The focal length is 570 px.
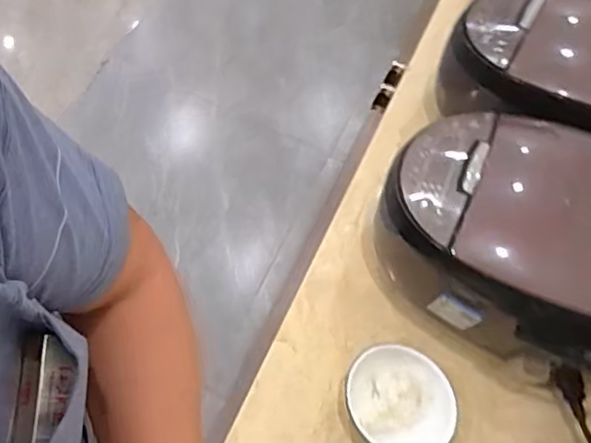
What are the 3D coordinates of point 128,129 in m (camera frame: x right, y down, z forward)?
(-0.515, -0.285, 1.667)

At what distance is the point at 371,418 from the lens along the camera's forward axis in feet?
2.164

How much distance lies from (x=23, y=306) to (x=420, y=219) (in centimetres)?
47.5

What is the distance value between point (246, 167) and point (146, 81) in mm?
432

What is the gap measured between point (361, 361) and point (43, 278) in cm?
46.8

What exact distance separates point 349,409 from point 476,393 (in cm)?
16.0

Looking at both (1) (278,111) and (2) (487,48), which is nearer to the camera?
(2) (487,48)

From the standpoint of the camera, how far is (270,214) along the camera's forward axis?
65.41 inches

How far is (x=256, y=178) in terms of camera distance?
1.696 meters

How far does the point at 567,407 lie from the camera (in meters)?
0.751

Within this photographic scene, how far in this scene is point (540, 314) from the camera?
0.649m

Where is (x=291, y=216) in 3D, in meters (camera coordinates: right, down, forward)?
(-0.028, -0.018, 1.661)

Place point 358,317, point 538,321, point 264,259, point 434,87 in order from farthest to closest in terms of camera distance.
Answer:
point 264,259, point 434,87, point 358,317, point 538,321

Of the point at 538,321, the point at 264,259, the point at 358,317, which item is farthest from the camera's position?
the point at 264,259

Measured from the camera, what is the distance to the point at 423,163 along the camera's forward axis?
643 millimetres

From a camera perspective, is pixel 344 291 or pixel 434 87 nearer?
pixel 344 291

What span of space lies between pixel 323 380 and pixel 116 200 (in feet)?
1.412

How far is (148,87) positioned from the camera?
1.736m

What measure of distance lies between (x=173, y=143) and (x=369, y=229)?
3.451ft

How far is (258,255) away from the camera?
1.605 metres

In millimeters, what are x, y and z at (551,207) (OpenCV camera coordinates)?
(300, -22, 795)

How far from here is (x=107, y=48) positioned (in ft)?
5.951
